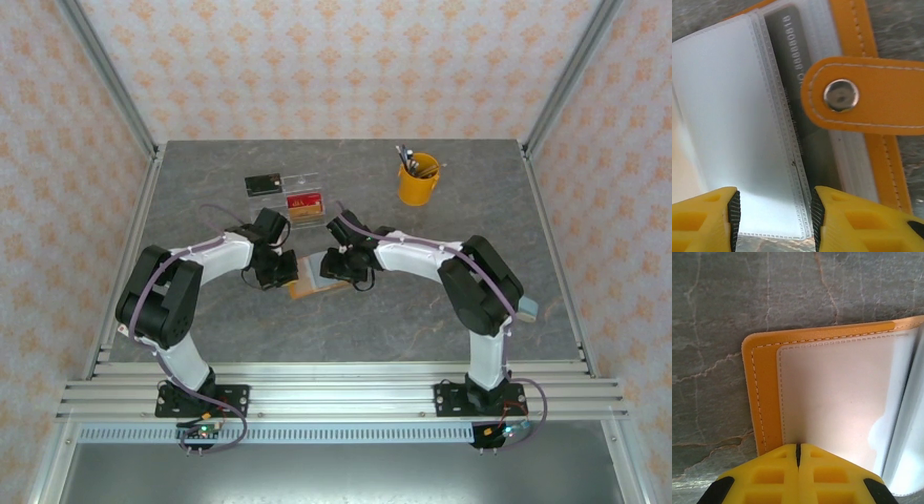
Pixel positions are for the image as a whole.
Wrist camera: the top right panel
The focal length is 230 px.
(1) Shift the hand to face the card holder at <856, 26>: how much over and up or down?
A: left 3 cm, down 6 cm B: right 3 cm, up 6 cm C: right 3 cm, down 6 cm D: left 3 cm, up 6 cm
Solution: B
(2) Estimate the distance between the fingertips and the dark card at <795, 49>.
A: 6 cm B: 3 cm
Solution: A
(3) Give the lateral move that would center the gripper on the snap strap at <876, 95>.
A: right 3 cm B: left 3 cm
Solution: A
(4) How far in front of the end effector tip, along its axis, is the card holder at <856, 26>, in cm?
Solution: 2 cm
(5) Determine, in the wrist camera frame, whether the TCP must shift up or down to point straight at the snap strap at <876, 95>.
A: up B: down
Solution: A
